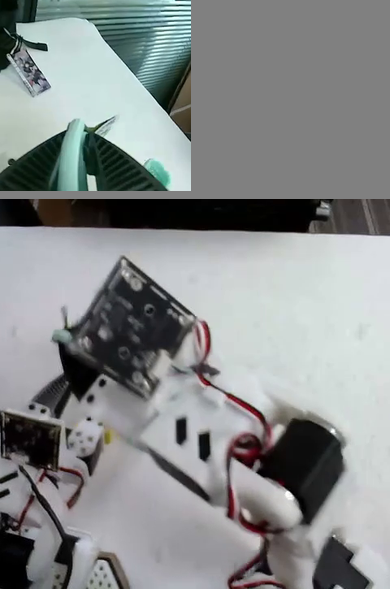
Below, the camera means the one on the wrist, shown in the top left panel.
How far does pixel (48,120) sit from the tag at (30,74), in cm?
10.8 cm
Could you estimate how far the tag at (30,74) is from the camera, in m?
0.557 m
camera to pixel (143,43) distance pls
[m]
1.021 m
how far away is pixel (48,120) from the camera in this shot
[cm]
51.5 cm
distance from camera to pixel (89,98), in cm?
58.4 cm
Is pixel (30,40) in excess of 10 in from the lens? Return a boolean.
true
